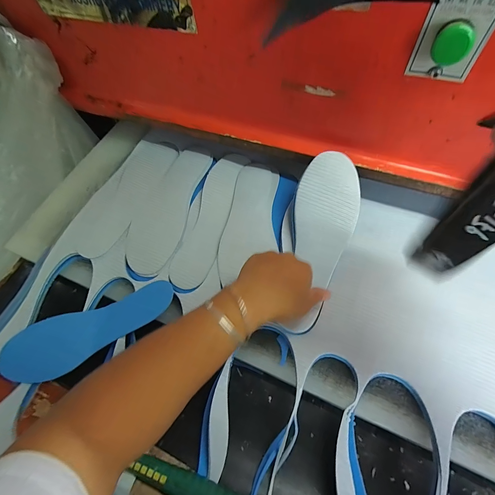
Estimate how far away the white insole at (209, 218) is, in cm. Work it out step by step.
Opposite edges: (237, 155), (180, 291)
Physical size ≈ 25.9 cm
Size in pixels = √((237 − 180)² + (291 − 155)²) = 147 px
Focal length ≈ 280 px
Depth = focal length × physical size ÷ size in pixels = 280 × 25.9 ÷ 147 = 49.3 cm
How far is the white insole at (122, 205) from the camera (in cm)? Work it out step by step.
Opposite edges: (162, 144), (79, 254)
Physical size ≈ 25.6 cm
Size in pixels = √((162 − 79)² + (254 − 144)²) = 138 px
Depth = focal length × physical size ÷ size in pixels = 280 × 25.6 ÷ 138 = 51.9 cm
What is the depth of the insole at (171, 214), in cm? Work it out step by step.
Opposite edges: (197, 151), (135, 274)
Physical size ≈ 25.0 cm
Size in pixels = √((197 − 135)² + (274 − 151)²) = 138 px
Depth = focal length × physical size ÷ size in pixels = 280 × 25.0 ÷ 138 = 50.7 cm
